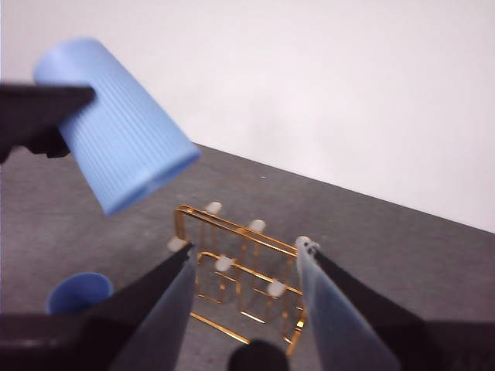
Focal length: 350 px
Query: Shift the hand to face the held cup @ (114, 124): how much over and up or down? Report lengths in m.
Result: 0.088 to the left / 0.028 up
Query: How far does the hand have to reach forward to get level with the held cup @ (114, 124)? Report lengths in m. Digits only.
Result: 0.115
